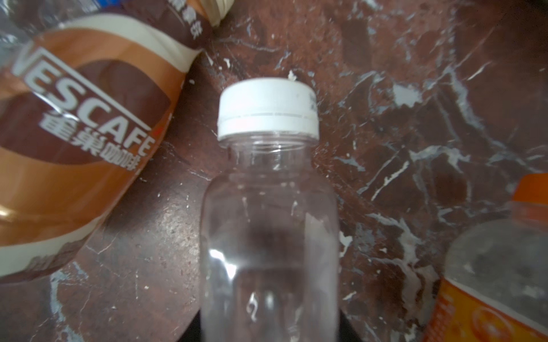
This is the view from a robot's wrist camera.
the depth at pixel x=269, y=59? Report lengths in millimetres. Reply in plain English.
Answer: Relative to the camera, pixel x=269, y=59 sits at a depth of 126 millimetres.
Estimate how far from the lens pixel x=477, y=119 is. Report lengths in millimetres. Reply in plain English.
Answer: Pixel x=477, y=119 is at a depth of 132 millimetres.
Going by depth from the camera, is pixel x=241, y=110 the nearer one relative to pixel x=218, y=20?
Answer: Yes.
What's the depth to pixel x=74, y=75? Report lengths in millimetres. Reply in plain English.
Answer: Pixel x=74, y=75 sits 69 millimetres from the camera.
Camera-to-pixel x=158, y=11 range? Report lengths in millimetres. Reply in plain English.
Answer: Looking through the camera, pixel x=158, y=11 is about 87 millimetres away.
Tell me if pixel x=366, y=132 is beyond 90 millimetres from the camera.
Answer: Yes.
